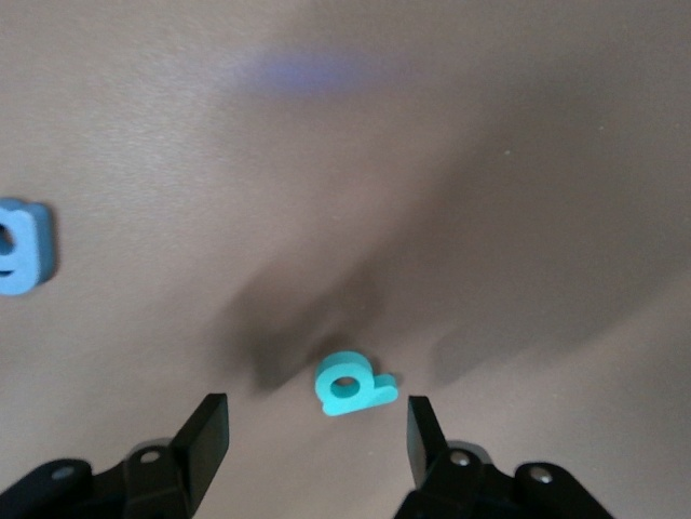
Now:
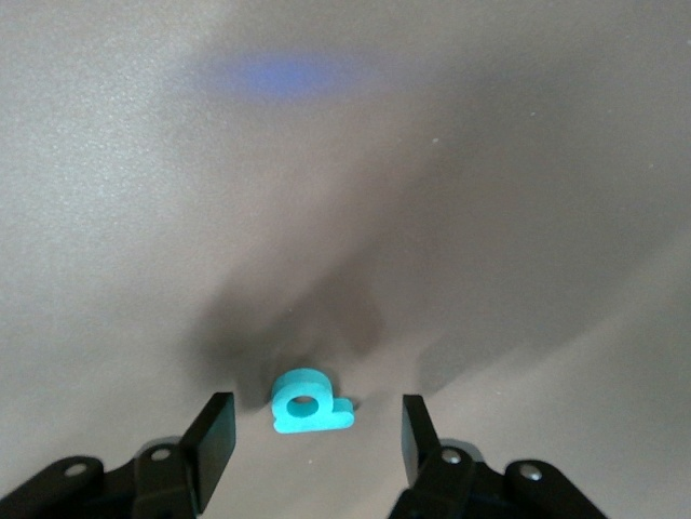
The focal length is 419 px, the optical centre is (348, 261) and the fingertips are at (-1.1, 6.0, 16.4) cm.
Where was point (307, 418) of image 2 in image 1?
[351, 398]
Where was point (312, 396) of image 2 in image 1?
[353, 377]
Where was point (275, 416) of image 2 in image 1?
[321, 399]
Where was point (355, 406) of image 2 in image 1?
[398, 380]
